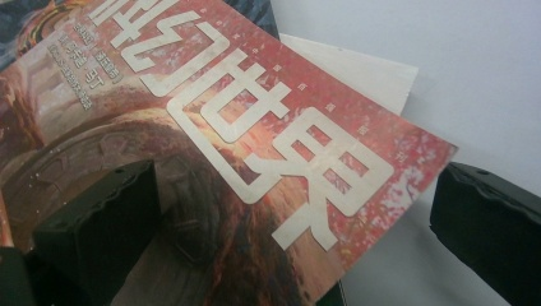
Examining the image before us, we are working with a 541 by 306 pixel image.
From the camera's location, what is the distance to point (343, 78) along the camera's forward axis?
119 millimetres

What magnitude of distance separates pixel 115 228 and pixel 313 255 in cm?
5.1

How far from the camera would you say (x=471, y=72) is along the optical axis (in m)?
0.126

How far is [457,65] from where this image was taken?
12.9 centimetres

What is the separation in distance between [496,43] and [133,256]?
173 millimetres

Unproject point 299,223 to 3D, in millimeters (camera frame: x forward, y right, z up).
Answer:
(79, 8, -20)

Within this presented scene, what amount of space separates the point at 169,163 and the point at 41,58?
5.13 inches

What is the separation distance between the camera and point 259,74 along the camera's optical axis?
4.04 inches

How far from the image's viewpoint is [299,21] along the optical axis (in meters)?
0.161

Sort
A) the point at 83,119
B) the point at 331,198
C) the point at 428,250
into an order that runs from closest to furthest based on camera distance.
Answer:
1. the point at 331,198
2. the point at 428,250
3. the point at 83,119

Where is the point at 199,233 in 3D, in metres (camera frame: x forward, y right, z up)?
(0.089, -0.022, -0.026)

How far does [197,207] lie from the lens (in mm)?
91

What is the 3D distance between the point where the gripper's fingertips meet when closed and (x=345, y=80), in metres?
0.044

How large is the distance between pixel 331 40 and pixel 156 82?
3.67 inches

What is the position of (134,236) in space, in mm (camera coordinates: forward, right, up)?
(76, -37, -23)

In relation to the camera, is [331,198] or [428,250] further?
[428,250]

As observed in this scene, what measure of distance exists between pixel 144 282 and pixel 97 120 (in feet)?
0.243

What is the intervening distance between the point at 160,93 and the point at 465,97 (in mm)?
131

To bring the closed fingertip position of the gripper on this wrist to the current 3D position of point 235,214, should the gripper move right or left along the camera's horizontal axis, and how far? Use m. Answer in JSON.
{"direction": "left", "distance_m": 0.019}

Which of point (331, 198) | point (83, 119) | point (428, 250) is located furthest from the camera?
point (83, 119)

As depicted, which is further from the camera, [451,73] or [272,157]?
[451,73]

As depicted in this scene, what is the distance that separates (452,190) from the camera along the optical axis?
0.075 metres

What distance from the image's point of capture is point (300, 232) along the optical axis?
7.8 centimetres

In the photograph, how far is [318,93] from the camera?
94mm

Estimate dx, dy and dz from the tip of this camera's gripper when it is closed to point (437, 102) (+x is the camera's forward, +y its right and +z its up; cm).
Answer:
(1.1, 6.6, 2.9)

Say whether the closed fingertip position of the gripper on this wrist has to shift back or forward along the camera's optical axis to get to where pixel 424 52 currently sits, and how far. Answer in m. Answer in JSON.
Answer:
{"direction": "forward", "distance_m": 0.023}

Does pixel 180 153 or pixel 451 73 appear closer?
pixel 180 153
